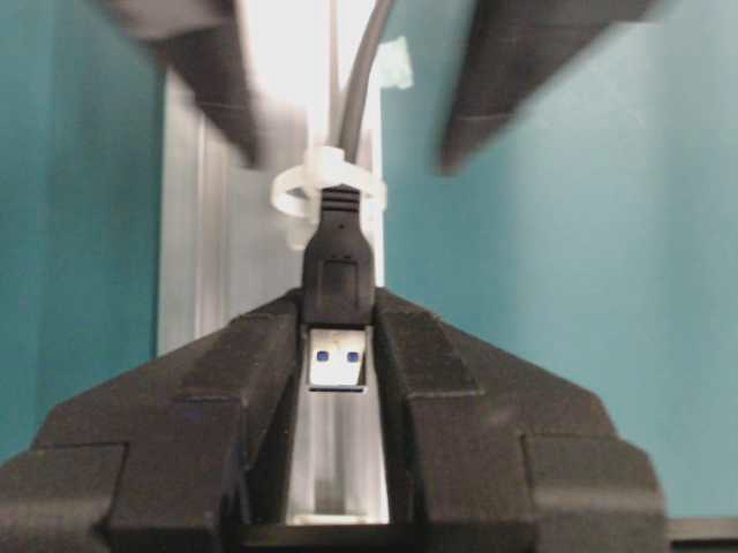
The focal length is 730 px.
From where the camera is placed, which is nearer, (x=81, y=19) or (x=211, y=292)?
(x=211, y=292)

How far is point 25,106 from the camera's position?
23.7cm

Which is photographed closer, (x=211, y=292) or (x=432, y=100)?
(x=211, y=292)

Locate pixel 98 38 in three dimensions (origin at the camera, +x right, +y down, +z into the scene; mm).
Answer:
(-84, -77, 241)

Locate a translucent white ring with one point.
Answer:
(326,184)

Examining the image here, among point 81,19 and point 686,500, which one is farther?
point 81,19

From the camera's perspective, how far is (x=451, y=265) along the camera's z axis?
0.743 feet

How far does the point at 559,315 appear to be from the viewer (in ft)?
0.73

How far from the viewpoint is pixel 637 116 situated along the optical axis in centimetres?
23.5

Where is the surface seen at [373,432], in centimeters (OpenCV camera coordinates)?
(0.5, 4.4, 20.2)

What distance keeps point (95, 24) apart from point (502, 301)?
0.16 m

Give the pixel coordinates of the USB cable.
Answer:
(338, 271)

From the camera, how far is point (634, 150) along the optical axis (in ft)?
0.77

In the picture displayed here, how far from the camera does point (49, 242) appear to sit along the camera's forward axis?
22.8 centimetres

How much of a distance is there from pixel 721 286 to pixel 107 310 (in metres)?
0.19

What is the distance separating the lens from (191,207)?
211mm

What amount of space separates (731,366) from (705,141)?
0.235 feet

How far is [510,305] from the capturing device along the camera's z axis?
0.736 feet

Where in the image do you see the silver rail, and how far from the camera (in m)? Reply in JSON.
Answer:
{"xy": [220, 230], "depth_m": 0.213}

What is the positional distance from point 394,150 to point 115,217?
9.0 centimetres
